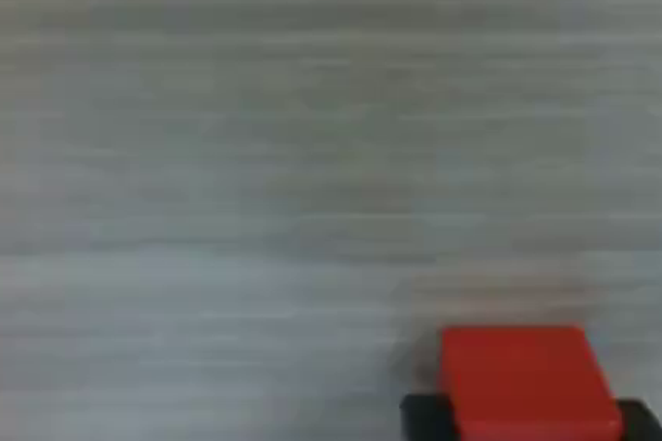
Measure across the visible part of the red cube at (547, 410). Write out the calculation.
True span ≈ 2.4 cm
Opposite edges: (455, 410), (617, 410)
Apparent span = 617 − 455 = 162 px
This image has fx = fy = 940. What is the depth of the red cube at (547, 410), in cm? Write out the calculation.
Distance = focal length × true span / apparent span = 940 × 2.4 / 162 = 13.9 cm
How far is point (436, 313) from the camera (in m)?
0.17
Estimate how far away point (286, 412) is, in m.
0.17
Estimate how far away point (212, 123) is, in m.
0.15
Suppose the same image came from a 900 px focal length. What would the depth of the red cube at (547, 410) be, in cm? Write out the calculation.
Distance = focal length × true span / apparent span = 900 × 2.4 / 162 = 13.3 cm
